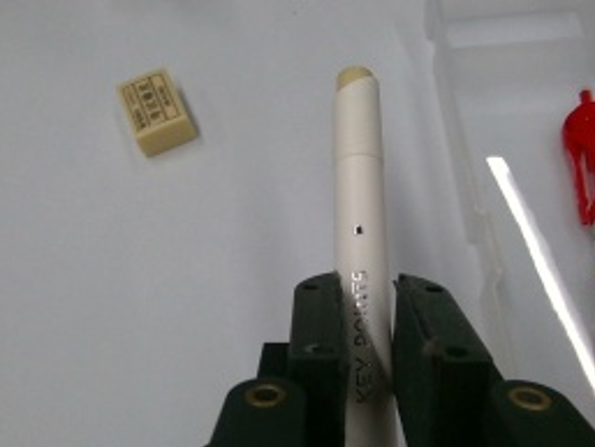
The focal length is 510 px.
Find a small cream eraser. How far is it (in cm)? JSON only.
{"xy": [156, 110], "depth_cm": 20.2}
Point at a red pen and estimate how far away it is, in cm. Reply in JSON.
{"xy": [589, 142], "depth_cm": 18.0}
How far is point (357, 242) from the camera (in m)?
0.094
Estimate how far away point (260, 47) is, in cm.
23.2
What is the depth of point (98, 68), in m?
0.235
